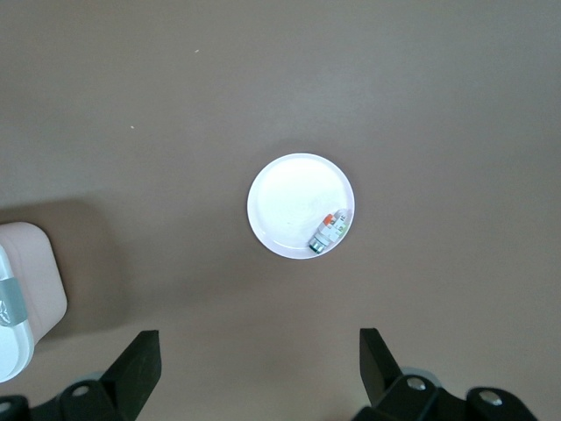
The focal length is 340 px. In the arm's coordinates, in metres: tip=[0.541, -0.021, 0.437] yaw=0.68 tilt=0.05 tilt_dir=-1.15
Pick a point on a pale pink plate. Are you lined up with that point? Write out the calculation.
Pale pink plate: pixel (285, 206)
Going straight down, the gripper lands at: (277, 205)
Gap right in the picture ≈ 0.015 m
Gap up in the picture ≈ -0.003 m
Picture right, in the arm's axes = (cos(yaw), sin(yaw)) = (cos(0.68), sin(0.68)) = (0.778, 0.629)
Picture up, in the arm's axes = (-sin(yaw), cos(yaw)) = (-0.629, 0.778)
Move = gap right × picture right + gap up × picture up = 0.015 × (0.778, 0.629) + (-0.003) × (-0.629, 0.778) = (0.014, 0.007) m
Target = tip + move = (0.541, -0.021) + (0.014, 0.007) = (0.555, -0.014) m
Distance to move = √(0.014² + 0.007²) = 0.016 m
Lined up (within 0.02 m)? 0.016 < 0.02, so yes
